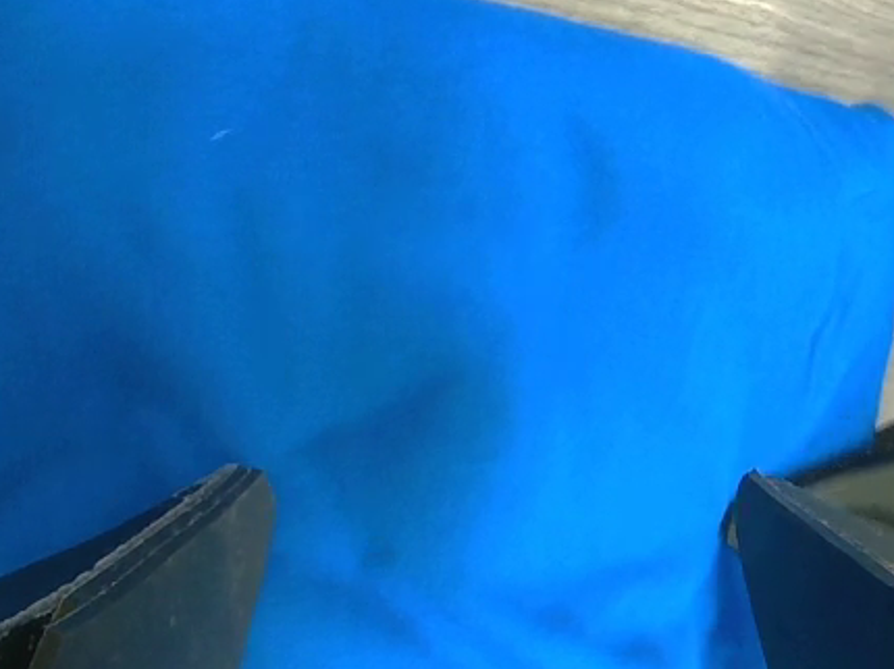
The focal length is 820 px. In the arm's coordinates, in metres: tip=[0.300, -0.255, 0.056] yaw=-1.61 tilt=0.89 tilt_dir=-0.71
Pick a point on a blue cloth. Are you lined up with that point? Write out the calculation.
Blue cloth: pixel (373, 242)
Where the gripper would land if lowered vertically: (418, 454)
Error right in the image: about -0.009 m
Error up in the image: about 0.044 m
Image right, in the arm's axes = (cos(yaw), sin(yaw)) = (cos(-1.61), sin(-1.61)) = (-0.039, -0.999)
Image up, in the arm's axes = (-sin(yaw), cos(yaw)) = (0.999, -0.039)
Move = error right * image right + error up * image up = -0.009 * (-0.039, -0.999) + 0.044 * (0.999, -0.039) = (0.044, 0.007) m
New position = tip + move = (0.300, -0.255) + (0.044, 0.007) = (0.344, -0.248) m
Distance to move = sqrt(0.044^2 + 0.007^2) = 0.045 m
Lined up (within 0.02 m)? 0.045 >= 0.02, so no
